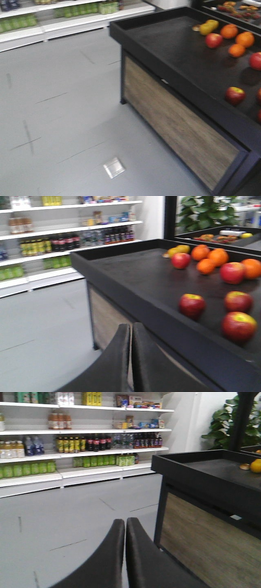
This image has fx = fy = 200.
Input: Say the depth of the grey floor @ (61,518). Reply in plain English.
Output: The camera sees the grey floor @ (61,518) at a depth of 6.3 ft.
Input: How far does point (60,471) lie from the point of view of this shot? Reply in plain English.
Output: Point (60,471) sits 9.2 ft from the camera.
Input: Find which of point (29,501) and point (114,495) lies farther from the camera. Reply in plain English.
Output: Of point (29,501) and point (114,495), the camera is farther from point (114,495).
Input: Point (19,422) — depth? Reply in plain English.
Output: From where the picture was taken, point (19,422) is about 8.2 ft away.
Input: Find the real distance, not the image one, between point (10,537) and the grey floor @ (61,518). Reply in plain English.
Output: From point (10,537) to the grey floor @ (61,518) it is 1.5 ft.
